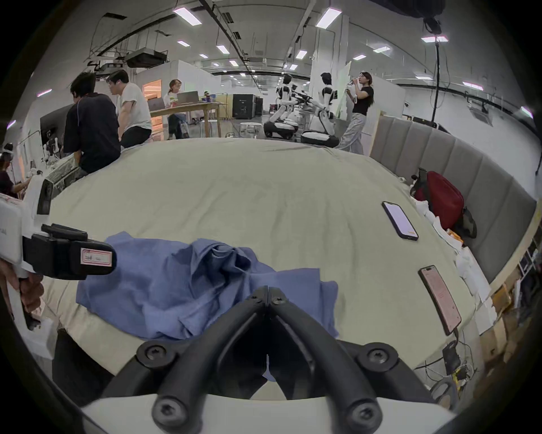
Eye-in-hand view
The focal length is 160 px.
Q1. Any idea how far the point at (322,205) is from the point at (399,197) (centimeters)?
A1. 39.9 centimeters.

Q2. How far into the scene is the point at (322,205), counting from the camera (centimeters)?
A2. 38.7 centimeters.

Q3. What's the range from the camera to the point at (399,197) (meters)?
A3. 0.499 meters.

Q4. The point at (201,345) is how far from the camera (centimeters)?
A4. 4.5 centimeters.

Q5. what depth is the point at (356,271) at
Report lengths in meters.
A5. 0.238 meters.

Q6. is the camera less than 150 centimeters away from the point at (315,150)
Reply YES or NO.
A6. YES.

